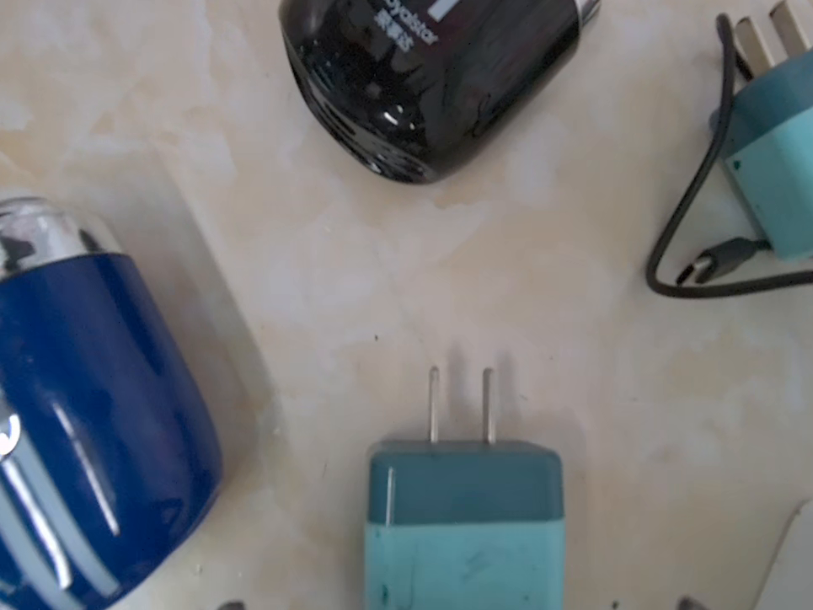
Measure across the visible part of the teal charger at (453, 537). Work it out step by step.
Actual span ≈ 4.0 cm
Edges: (365, 536), (563, 539)
Span in the image = √((563 − 365)² + (539 − 536)²) = 198 px
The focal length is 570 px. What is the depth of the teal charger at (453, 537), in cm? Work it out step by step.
Depth = focal length × actual span / span in the image = 570 × 4.0 / 198 = 11.5 cm
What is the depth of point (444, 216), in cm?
14.5
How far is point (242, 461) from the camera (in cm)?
12.9
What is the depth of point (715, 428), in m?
0.153
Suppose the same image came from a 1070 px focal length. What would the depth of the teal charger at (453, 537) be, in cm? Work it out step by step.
Depth = focal length × actual span / span in the image = 1070 × 4.0 / 198 = 21.6 cm
